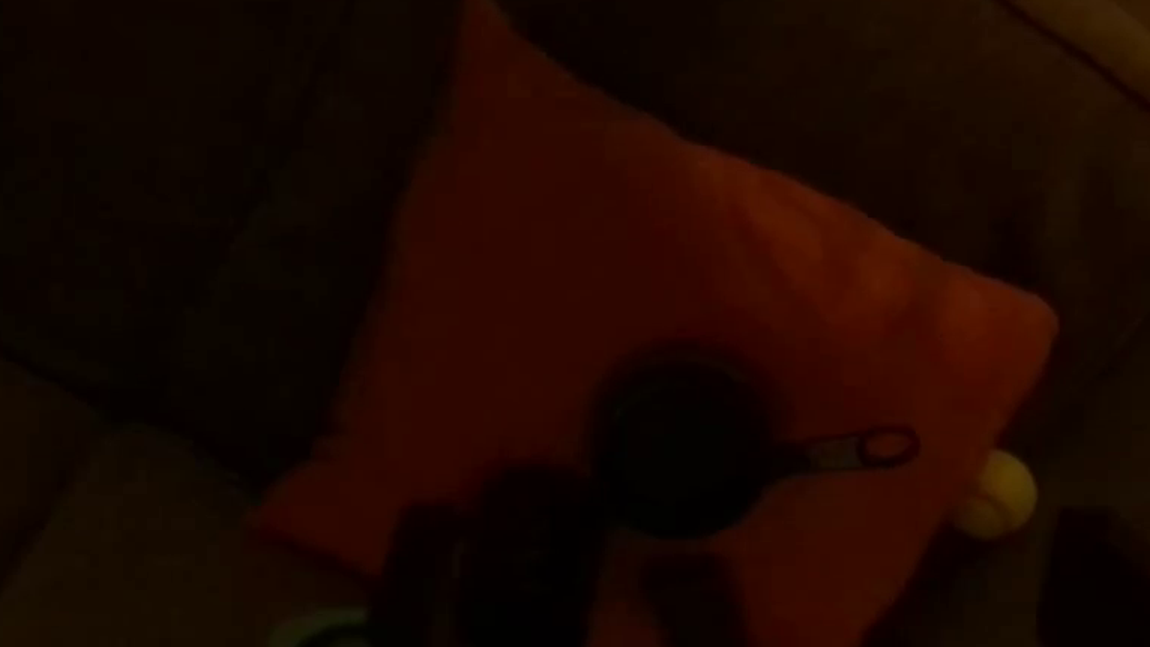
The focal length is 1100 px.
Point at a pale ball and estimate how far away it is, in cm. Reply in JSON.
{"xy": [997, 494], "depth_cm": 74.8}
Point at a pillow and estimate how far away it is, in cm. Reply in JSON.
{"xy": [593, 240], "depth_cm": 63.8}
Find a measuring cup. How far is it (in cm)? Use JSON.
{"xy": [686, 446], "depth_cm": 62.5}
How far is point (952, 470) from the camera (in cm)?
68.7
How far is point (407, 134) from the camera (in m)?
0.750
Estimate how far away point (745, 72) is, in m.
0.712
